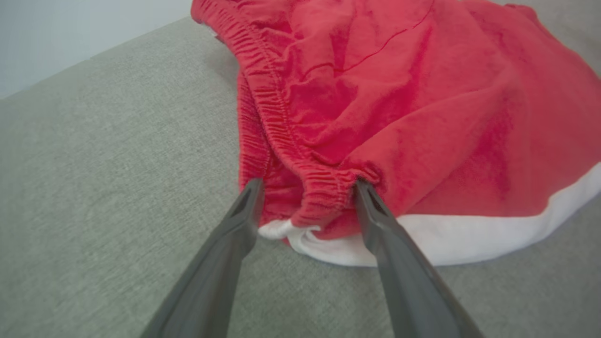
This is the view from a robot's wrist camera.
> Find the distance between the surface at (172, 245) and the surface at (520, 95). Answer in inches. Use a full sentence.
Measured in 3D, the distance from the surface at (172, 245) to the surface at (520, 95) is 7.3 inches.
> Compute the depth difference, the surface at (325, 107) minus the surface at (172, 245). Answer in inches. Use a full sentence.
Relative to the camera, the surface at (325, 107) is deeper than the surface at (172, 245) by 0.9 inches.
> Camera distance of the surface at (379, 126), in inches? Tell me briefly.
The depth of the surface at (379, 126) is 4.8 inches.
> Let me know the depth of the surface at (100, 323). Answer in inches. Use a full sentence.
Seen from the camera, the surface at (100, 323) lies at a depth of 3.4 inches.
> Depth reading at the surface at (520, 95), in inches? Tell me briefly.
The depth of the surface at (520, 95) is 4.4 inches.
> Estimate the real-world distance between the surface at (325, 107) and the surface at (197, 159). Answer in inches. Use a full sentence.
From the surface at (325, 107) to the surface at (197, 159) it is 3.0 inches.
> depth from camera for the surface at (197, 159)
Answer in inches. Use a full sentence.
From the look of it, the surface at (197, 159) is 5.1 inches from the camera.
> Distance of the surface at (182, 136) from the lens, in inches? Tell me briefly.
The scene depth at the surface at (182, 136) is 5.5 inches.
